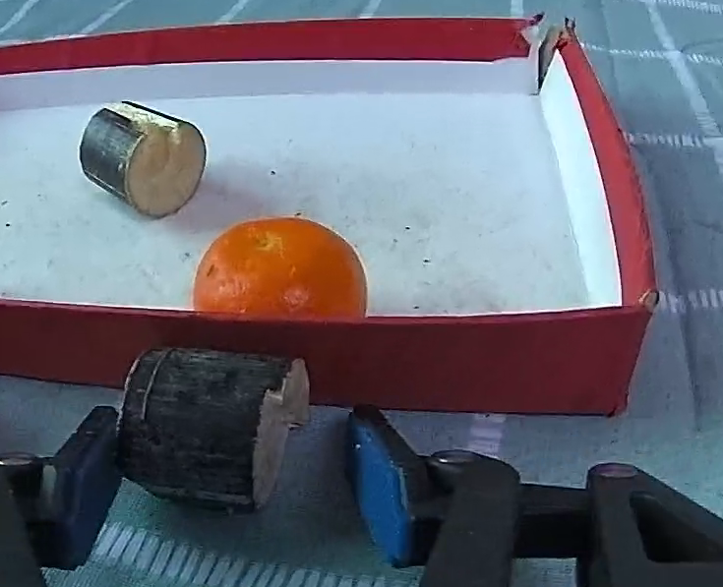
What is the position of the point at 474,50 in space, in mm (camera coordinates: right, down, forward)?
(53, -108, 317)

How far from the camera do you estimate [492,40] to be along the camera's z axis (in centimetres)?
31.5

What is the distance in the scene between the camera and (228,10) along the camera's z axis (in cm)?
46.1

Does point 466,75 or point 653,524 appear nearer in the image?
point 653,524

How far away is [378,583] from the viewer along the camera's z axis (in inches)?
5.86

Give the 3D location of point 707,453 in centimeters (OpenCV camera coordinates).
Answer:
(9.0, 4.1, 17.0)

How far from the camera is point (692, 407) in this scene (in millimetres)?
183

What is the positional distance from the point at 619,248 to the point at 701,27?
0.993 ft

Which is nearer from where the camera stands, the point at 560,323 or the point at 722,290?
the point at 560,323

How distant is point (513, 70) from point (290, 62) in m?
0.103

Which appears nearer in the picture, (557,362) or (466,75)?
(557,362)

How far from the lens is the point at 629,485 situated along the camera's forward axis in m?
0.089

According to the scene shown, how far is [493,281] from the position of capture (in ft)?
0.743

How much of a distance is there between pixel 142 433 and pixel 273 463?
30mm

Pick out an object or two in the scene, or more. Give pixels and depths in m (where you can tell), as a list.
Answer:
- orange [281,270]: 0.181 m
- red tray [143,345]

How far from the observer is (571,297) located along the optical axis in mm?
218

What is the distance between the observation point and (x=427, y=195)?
0.868ft

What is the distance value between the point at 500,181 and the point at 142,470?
175 millimetres
